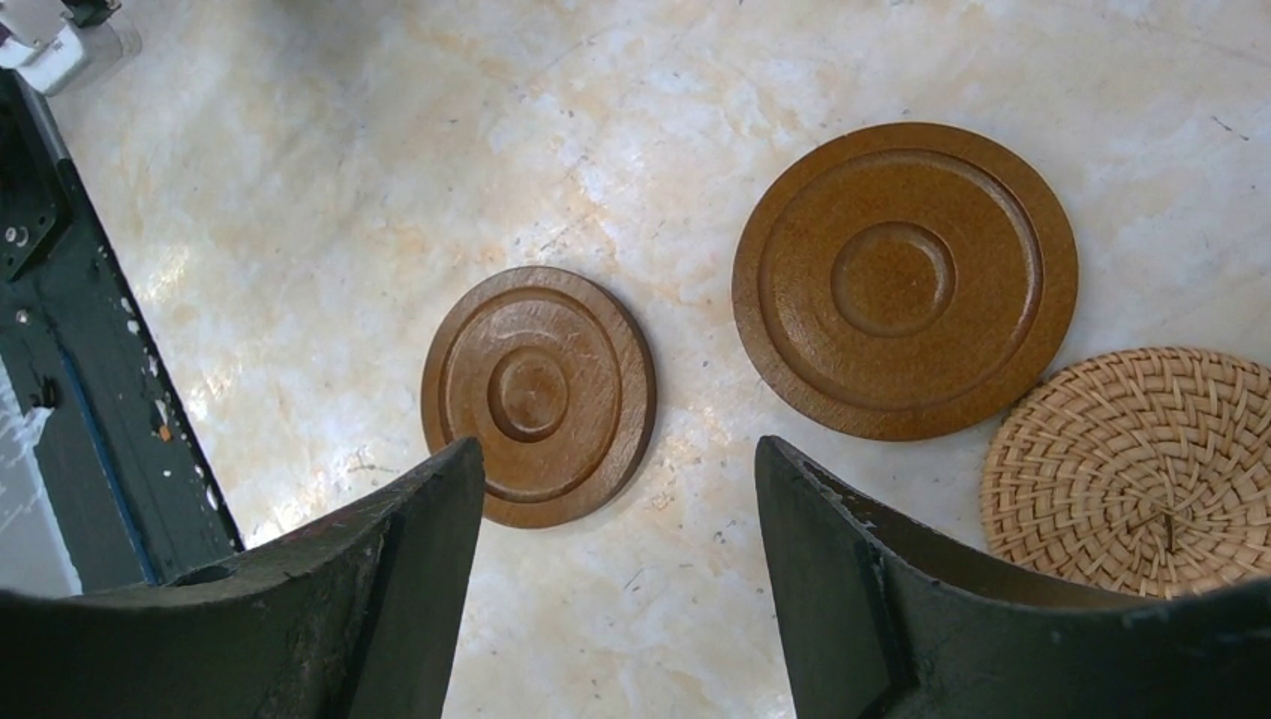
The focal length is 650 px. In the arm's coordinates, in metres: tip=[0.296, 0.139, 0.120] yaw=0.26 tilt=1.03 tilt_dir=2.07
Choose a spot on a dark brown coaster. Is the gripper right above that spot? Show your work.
Dark brown coaster: at (907, 262)
Going straight down, the gripper lands at: (723, 448)
Error right in the image: about 0.068 m
Error up in the image: about 0.065 m
Image right, in the arm's axes = (cos(yaw), sin(yaw)) = (cos(0.26), sin(0.26)) = (0.966, 0.257)
Image up, in the arm's axes = (-sin(yaw), cos(yaw)) = (-0.257, 0.966)
Move = error right * image right + error up * image up = 0.068 * (0.966, 0.257) + 0.065 * (-0.257, 0.966) = (0.049, 0.080) m
Target = tip + move = (0.296, 0.139) + (0.049, 0.080) = (0.345, 0.219) m
Distance to move = sqrt(0.049^2 + 0.080^2) = 0.094 m
Lined up (within 0.02 m)? 0.094 >= 0.02, so no
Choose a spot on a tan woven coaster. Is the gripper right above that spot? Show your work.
Tan woven coaster: at (1127, 472)
Going straight down, the gripper lands at: (723, 448)
Error right in the image: about 0.129 m
Error up in the image: about -0.006 m
Image right, in the arm's axes = (cos(yaw), sin(yaw)) = (cos(0.26), sin(0.26)) = (0.966, 0.257)
Image up, in the arm's axes = (-sin(yaw), cos(yaw)) = (-0.257, 0.966)
Move = error right * image right + error up * image up = 0.129 * (0.966, 0.257) + (-0.006) * (-0.257, 0.966) = (0.126, 0.027) m
Target = tip + move = (0.296, 0.139) + (0.126, 0.027) = (0.422, 0.166) m
Distance to move = sqrt(0.126^2 + 0.027^2) = 0.129 m
Lined up (within 0.02 m)? 0.129 >= 0.02, so no
